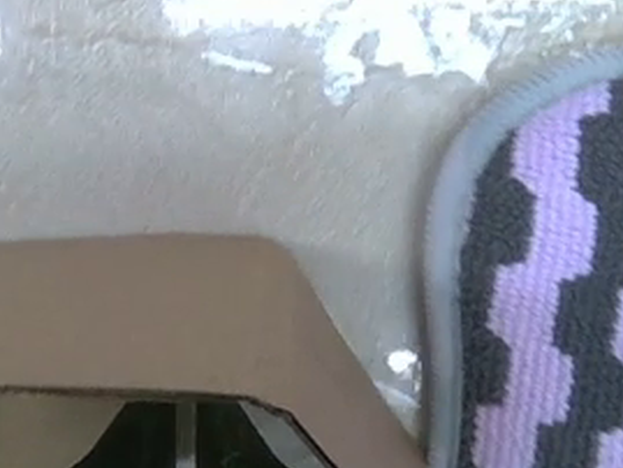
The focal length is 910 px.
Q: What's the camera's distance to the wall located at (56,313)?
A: 115 mm
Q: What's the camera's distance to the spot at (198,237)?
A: 170 mm
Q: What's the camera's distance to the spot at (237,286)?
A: 137 mm
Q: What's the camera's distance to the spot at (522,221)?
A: 155 mm
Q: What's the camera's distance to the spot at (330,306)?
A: 173 mm
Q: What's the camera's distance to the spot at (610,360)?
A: 158 mm
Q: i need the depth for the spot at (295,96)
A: 168 mm
